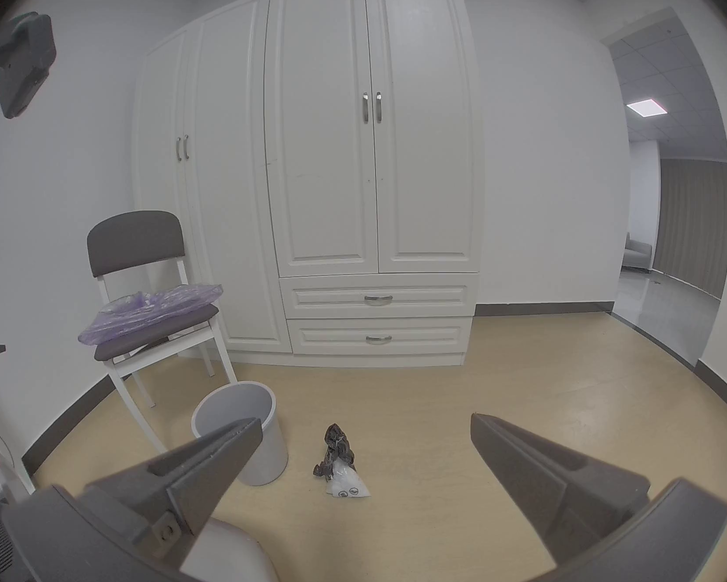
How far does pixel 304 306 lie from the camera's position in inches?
36.32

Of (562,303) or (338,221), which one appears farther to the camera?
(562,303)

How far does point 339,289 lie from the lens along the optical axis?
0.889 meters

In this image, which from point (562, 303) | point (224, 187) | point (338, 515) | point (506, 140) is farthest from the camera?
point (562, 303)

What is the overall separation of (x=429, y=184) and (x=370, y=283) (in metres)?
0.420

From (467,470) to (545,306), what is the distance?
1.471m

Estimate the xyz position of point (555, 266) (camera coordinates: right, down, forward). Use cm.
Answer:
(136.1, -19.5, 132.9)

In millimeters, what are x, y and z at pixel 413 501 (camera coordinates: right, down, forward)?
(132, 533, 432)

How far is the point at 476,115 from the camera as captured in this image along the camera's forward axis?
65.7cm

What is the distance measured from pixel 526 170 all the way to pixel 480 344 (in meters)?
1.126

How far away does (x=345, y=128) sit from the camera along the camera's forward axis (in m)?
0.705

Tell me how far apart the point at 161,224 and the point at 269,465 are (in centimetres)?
93.5

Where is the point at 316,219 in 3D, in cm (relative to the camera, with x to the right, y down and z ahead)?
(-17.1, -26.5, 81.2)

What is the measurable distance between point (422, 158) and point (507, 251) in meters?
0.974

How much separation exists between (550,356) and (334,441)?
1177mm

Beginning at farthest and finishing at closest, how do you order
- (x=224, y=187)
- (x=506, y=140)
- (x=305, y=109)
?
(x=506, y=140), (x=224, y=187), (x=305, y=109)

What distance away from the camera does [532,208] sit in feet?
4.053

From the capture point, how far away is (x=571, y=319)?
133.4 cm

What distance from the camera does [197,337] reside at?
0.585 meters

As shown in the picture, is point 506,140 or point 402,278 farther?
point 506,140

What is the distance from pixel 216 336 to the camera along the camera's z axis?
63.4 cm

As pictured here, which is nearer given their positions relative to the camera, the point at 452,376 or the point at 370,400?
the point at 370,400

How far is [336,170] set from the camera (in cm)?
75.4
